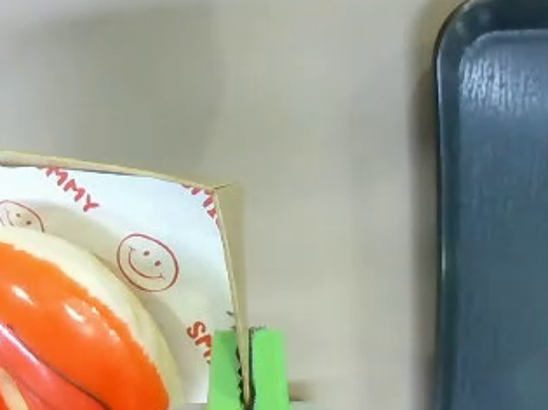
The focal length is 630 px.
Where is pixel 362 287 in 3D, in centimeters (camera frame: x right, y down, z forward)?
(4.6, 4.2, 32.0)

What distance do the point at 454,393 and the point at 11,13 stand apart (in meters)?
0.32

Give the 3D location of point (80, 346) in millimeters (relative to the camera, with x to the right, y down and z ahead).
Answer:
(-44, 33, 138)

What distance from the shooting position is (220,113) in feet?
0.96

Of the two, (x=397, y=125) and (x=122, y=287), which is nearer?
(x=122, y=287)

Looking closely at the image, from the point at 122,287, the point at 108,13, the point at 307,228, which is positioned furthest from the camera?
the point at 307,228

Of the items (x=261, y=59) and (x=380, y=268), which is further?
(x=380, y=268)

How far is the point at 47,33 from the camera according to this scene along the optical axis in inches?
11.08

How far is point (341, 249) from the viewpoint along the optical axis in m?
0.31

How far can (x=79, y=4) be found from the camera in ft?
0.91

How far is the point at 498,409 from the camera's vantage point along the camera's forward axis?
357 millimetres

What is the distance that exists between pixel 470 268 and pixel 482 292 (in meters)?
0.02

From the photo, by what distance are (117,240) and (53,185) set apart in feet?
0.07

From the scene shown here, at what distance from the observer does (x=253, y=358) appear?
12.7cm

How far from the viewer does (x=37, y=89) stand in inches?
11.43

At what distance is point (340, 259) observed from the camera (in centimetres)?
31.6

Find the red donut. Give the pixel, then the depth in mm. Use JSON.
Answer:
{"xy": [28, 357], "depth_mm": 138}
